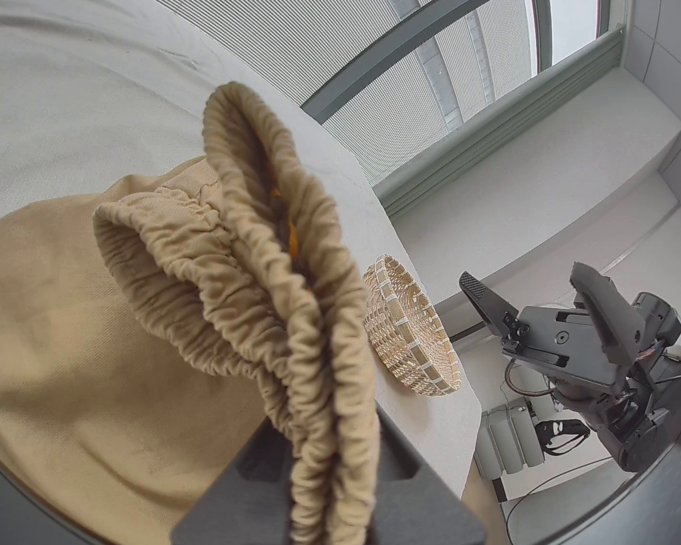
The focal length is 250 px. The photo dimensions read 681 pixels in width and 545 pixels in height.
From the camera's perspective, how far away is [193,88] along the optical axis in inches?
13.14

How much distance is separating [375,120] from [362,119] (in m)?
0.077

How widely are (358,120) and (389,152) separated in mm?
346

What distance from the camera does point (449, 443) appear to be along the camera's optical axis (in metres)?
0.464

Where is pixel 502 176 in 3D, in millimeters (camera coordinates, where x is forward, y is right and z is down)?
(1567, 1192, -672)

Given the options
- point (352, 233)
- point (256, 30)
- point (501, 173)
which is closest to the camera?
point (352, 233)

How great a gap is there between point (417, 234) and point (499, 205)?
0.637 m

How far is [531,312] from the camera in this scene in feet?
0.641

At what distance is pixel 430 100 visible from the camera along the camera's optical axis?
1204 millimetres

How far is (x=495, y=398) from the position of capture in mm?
1975

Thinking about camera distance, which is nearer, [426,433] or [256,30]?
[426,433]

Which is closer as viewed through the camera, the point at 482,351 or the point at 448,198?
the point at 448,198

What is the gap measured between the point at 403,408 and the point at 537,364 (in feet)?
0.867

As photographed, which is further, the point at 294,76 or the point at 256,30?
the point at 294,76

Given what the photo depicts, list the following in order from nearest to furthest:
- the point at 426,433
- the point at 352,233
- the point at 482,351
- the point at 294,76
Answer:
the point at 426,433
the point at 352,233
the point at 294,76
the point at 482,351

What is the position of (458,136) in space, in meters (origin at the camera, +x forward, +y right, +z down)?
(1.380, 0.765, -0.853)

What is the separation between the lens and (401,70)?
994 millimetres

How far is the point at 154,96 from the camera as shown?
0.242m

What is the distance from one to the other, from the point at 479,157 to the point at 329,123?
1159 mm

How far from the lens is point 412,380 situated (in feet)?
1.162

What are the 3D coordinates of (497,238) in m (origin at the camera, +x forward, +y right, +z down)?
(1.583, 1.104, -0.226)

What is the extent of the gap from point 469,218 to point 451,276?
0.438m

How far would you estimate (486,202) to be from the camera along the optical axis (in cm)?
162.7
